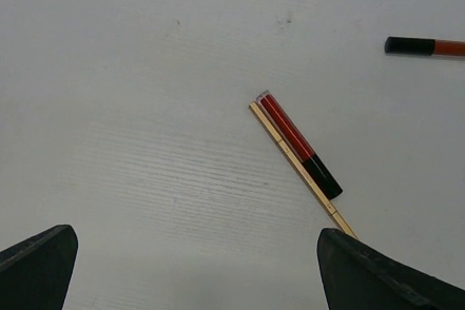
Is the tan pencil seen at [296, 165]'s pixel column index in the image higher than the black cap seen at [411, 46]'s?
no
Pushing the tan pencil seen at [296, 165] away from the black cap seen at [411, 46]: right or left, camera view?
left
